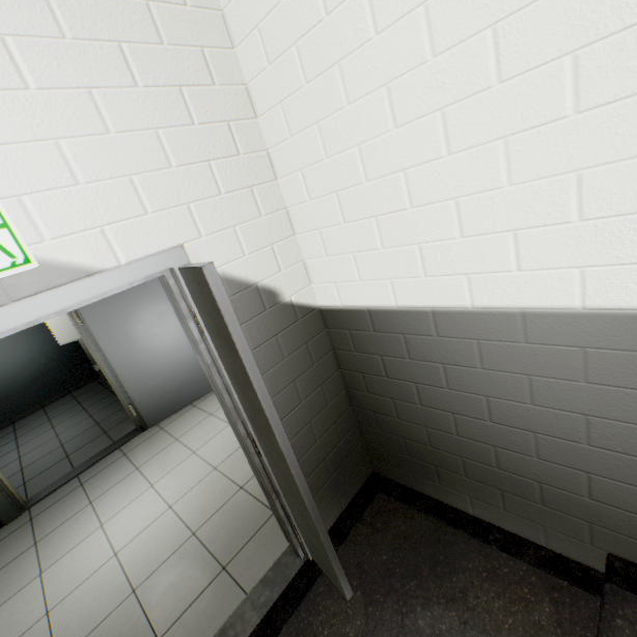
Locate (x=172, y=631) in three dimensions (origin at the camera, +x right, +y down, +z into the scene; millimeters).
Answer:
(-923, 1980, 2086)

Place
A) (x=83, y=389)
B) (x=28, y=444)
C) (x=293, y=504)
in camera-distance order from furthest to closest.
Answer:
(x=83, y=389)
(x=28, y=444)
(x=293, y=504)

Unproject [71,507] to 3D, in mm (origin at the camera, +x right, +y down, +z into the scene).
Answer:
(-2636, 2017, 3503)

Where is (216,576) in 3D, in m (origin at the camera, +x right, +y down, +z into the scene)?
(-0.72, 1.82, 2.33)

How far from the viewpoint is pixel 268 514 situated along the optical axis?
268 cm

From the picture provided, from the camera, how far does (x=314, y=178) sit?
70.9 inches

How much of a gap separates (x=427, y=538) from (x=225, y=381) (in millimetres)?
1660

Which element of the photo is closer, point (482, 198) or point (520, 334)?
point (482, 198)

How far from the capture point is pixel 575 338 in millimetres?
1323

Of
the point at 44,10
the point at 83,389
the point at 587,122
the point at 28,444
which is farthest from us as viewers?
the point at 83,389

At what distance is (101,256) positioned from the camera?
1.36 m

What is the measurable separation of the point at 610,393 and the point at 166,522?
3.33 meters

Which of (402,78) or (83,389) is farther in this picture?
(83,389)

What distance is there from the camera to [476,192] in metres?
1.32

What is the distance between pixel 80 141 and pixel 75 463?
4.57 metres

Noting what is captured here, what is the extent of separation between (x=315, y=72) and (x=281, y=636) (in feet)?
9.76

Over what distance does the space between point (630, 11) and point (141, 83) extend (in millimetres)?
1705

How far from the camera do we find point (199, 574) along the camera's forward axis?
238 cm

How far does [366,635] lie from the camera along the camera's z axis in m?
1.78

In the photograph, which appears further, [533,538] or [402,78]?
[533,538]

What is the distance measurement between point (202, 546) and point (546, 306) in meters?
2.87

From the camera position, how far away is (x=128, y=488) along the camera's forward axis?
3.52 m

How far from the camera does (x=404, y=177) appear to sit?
4.85ft
